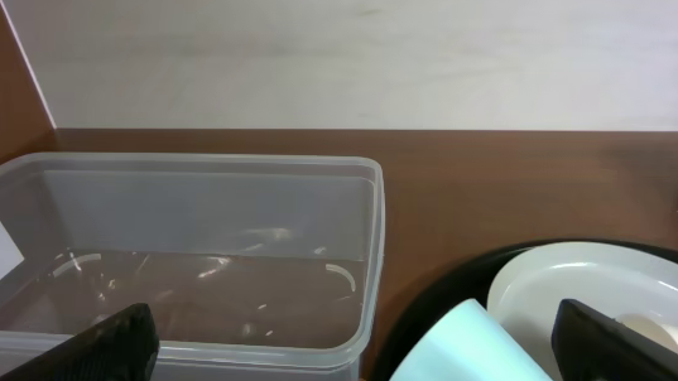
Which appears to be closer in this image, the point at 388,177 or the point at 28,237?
the point at 28,237

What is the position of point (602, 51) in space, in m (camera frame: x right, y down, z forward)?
(0.354, -0.187, 0.524)

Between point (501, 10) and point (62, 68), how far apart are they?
648 millimetres

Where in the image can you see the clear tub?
[182, 241]

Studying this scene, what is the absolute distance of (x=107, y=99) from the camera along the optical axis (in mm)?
654

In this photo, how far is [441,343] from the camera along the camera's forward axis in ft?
0.647

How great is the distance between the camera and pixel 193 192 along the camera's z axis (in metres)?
0.358

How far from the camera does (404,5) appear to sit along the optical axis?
20.83 inches

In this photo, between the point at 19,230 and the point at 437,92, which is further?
the point at 437,92

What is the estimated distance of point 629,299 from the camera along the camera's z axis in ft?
0.998

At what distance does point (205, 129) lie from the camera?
0.658 m

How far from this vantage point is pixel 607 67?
0.533m

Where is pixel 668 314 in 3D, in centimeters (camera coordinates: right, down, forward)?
(24.4, 9.2, 29.1)

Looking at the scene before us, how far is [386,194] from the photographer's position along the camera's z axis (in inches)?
18.29

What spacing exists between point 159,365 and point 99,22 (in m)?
0.579

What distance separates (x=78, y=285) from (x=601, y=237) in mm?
476

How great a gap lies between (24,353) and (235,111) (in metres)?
0.483

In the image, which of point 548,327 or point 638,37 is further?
point 638,37
